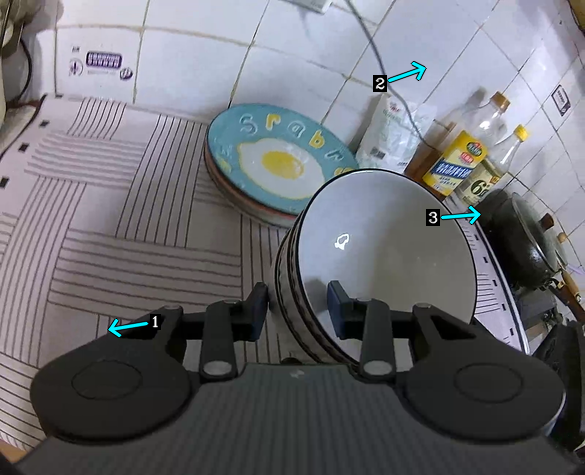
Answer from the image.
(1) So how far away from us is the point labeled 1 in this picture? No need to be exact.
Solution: about 17 centimetres
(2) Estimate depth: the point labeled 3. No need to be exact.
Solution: about 66 centimetres
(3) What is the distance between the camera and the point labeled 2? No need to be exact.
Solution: about 34 centimetres
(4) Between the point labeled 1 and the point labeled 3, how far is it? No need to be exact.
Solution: about 84 centimetres
